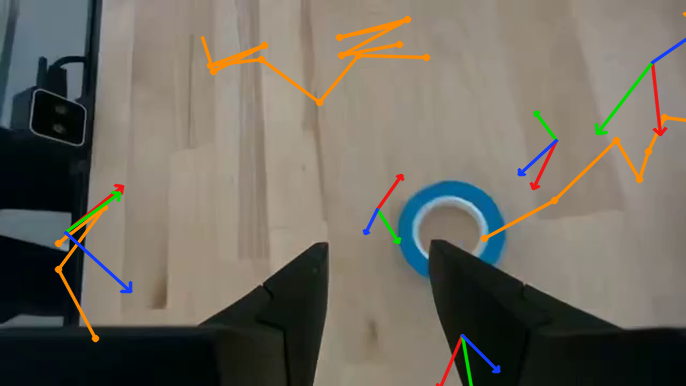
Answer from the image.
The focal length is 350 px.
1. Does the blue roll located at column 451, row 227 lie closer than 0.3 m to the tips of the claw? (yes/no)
Yes.
